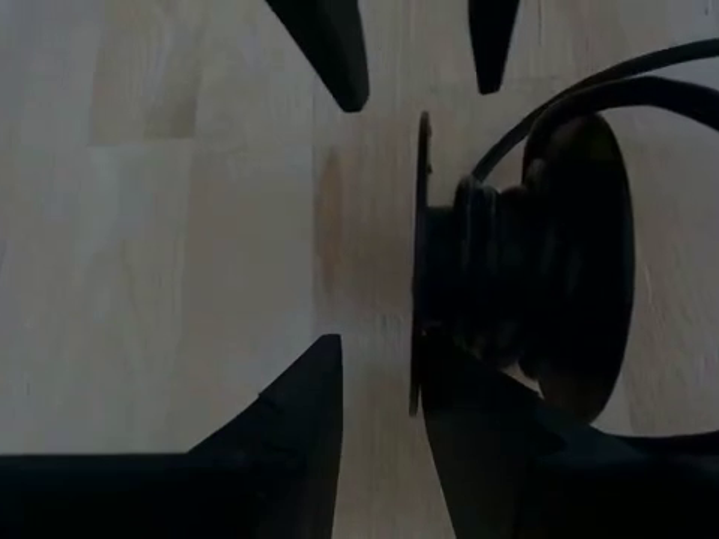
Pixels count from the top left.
With pixel [408, 487] set to zero depth, pixel [143, 312] sits at 0.022 metres.
From the lens, pixel [384, 165] is about 0.159 metres away.
Measured from the camera, pixel [26, 393] is 0.153 metres away.
The range from the camera to pixel [370, 409] is 0.140 metres.
